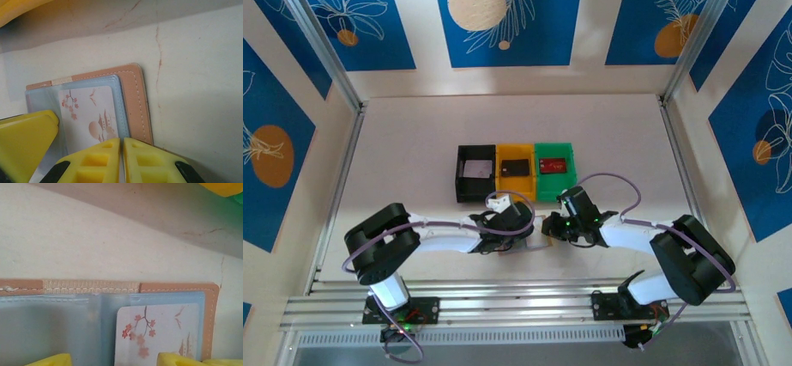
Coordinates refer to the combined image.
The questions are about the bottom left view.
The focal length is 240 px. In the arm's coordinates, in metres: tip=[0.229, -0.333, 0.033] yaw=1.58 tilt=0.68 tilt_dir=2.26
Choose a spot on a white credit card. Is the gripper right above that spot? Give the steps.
White credit card: pixel (155, 339)
Where the gripper would land: (97, 354)
Offset right in the image ≈ 0.032 m
Offset up in the image ≈ 0.001 m
Image right, in the arm's axes = (cos(yaw), sin(yaw)) = (cos(1.58), sin(1.58)) = (-0.009, 1.000)
Image up, in the arm's axes = (-sin(yaw), cos(yaw)) = (-1.000, -0.009)
Move = offset right * image right + offset up * image up = 0.032 * (-0.009, 1.000) + 0.001 * (-1.000, -0.009) = (-0.001, 0.032) m
New position = tip + move = (0.229, -0.333) + (-0.001, 0.032) = (0.228, -0.301) m
Distance to move = sqrt((-0.001)^2 + 0.032^2) = 0.032 m
Lined up (within 0.02 m)? 0.032 >= 0.02, so no
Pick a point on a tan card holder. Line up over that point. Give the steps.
Tan card holder: pixel (170, 287)
Where the gripper would land: (97, 354)
Offset right in the image ≈ 0.045 m
Offset up in the image ≈ 0.026 m
Image right, in the arm's axes = (cos(yaw), sin(yaw)) = (cos(1.58), sin(1.58)) = (-0.009, 1.000)
Image up, in the arm's axes = (-sin(yaw), cos(yaw)) = (-1.000, -0.009)
Move = offset right * image right + offset up * image up = 0.045 * (-0.009, 1.000) + 0.026 * (-1.000, -0.009) = (-0.026, 0.045) m
New position = tip + move = (0.229, -0.333) + (-0.026, 0.045) = (0.203, -0.288) m
Distance to move = sqrt((-0.026)^2 + 0.045^2) = 0.052 m
Lined up before the move (within 0.02 m)? 0.052 >= 0.02, so no
